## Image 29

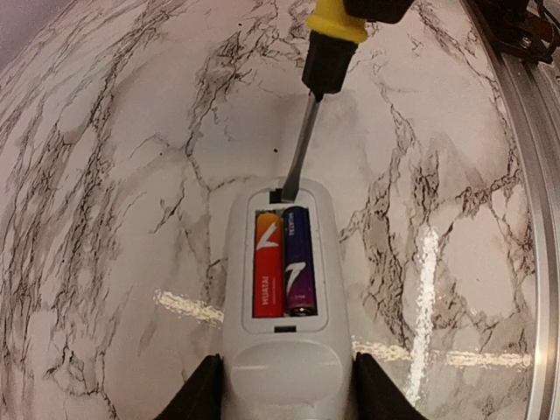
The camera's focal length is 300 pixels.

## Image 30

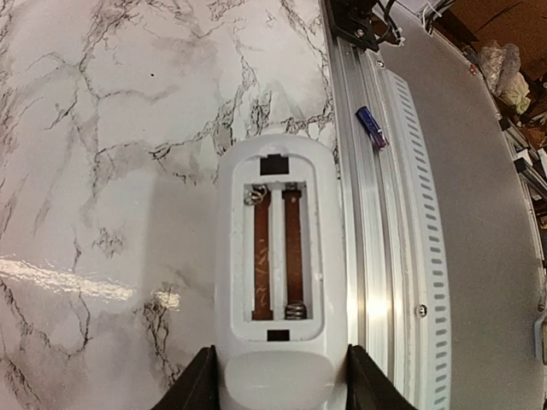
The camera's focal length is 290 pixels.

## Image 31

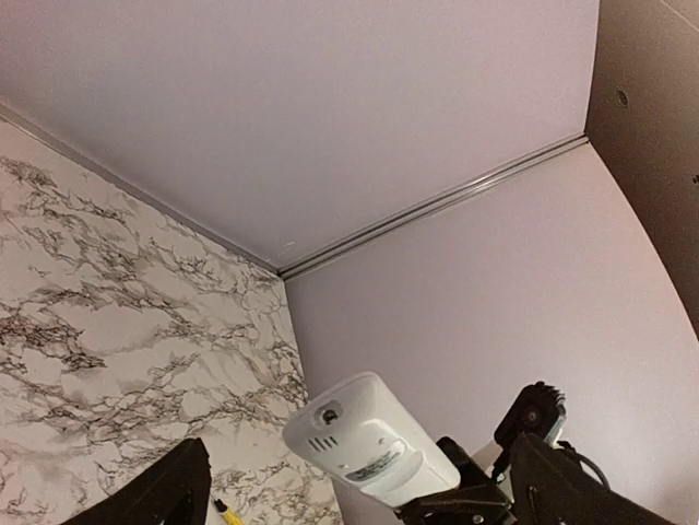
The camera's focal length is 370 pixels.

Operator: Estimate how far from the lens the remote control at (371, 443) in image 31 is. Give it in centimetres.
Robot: Approximately 13 cm.
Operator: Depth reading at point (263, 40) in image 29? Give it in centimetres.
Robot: Approximately 21 cm.
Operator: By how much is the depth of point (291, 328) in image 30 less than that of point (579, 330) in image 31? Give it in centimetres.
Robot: 64 cm.
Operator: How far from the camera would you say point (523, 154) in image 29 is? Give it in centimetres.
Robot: Approximately 14 cm.
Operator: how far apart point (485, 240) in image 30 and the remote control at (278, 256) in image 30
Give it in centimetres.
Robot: Approximately 33 cm.
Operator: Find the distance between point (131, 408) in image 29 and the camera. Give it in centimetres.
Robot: Approximately 11 cm.
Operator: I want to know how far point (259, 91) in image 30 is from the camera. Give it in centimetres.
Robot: Approximately 21 cm.
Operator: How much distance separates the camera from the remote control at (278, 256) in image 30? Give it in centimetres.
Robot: Approximately 9 cm.
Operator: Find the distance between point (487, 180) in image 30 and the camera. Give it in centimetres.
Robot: Approximately 35 cm.
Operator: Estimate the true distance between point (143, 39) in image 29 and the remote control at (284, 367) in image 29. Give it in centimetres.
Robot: Approximately 31 cm.
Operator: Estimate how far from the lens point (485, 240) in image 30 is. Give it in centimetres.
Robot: Approximately 29 cm.
